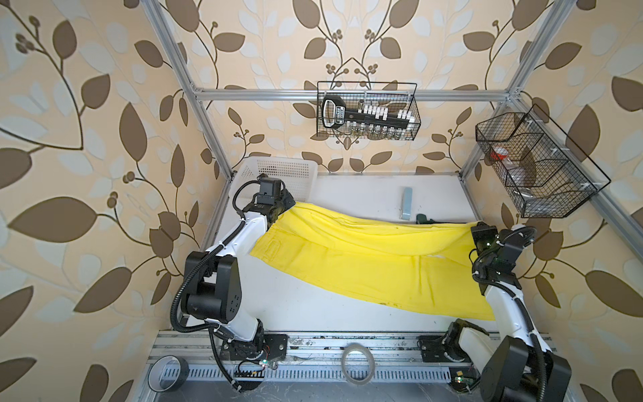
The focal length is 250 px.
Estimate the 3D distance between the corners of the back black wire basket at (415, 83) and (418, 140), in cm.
20.9
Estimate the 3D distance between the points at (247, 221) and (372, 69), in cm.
68.4
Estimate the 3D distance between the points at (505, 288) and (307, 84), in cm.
87.4
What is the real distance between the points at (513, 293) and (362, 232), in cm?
48.3
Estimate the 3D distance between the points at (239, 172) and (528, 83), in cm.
117.9
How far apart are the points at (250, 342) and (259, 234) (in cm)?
28.2
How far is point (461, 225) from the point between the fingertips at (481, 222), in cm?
5.9
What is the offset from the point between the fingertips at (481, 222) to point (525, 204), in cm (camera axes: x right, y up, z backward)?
1.2, 6.6, 17.3
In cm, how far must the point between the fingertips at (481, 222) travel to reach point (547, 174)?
23.0
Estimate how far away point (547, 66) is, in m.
0.801
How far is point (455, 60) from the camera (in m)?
0.859
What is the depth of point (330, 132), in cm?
110.9
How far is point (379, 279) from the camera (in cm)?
89.2
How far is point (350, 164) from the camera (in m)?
1.230
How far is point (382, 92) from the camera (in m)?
0.917
